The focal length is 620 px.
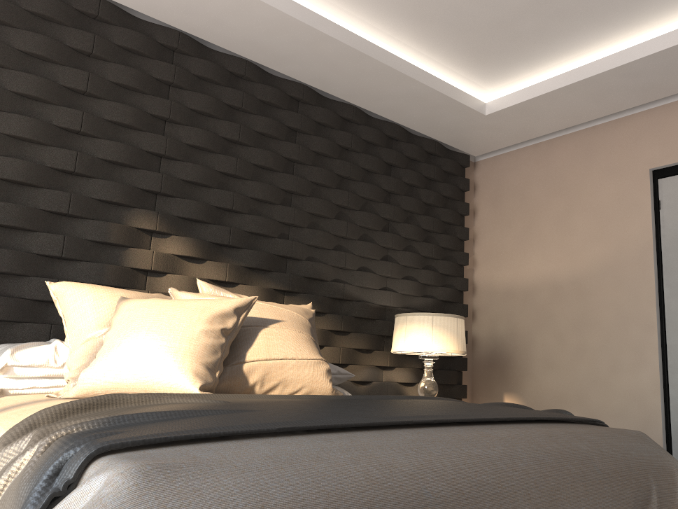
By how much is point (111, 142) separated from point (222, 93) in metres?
0.72

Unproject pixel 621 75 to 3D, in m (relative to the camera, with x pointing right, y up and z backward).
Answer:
(1.65, 1.05, -3.44)

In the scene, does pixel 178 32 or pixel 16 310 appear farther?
pixel 178 32

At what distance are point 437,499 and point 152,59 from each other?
2833 mm

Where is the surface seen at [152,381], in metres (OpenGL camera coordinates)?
(-0.57, -0.39, -1.99)

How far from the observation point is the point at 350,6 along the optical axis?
3.35 m

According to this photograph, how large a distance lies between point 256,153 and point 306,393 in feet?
5.62

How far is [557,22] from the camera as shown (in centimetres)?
330

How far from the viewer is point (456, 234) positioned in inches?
183

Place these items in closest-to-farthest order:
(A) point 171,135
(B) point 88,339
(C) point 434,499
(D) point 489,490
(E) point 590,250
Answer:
(C) point 434,499 → (D) point 489,490 → (B) point 88,339 → (A) point 171,135 → (E) point 590,250

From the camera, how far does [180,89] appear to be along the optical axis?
340 cm

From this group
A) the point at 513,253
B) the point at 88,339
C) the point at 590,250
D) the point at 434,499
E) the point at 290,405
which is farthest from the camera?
the point at 513,253

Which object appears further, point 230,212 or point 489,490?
point 230,212

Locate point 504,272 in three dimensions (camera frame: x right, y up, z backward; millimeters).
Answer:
(1249, -138, -4560)

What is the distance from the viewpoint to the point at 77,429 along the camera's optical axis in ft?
4.16

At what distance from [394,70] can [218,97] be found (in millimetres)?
1022

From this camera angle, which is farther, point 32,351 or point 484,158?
point 484,158

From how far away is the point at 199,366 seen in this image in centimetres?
201

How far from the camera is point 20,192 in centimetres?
287

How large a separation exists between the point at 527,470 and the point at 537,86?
2.97 m

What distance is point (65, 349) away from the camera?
247cm

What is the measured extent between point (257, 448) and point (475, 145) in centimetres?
388

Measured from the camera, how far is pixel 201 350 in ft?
6.73
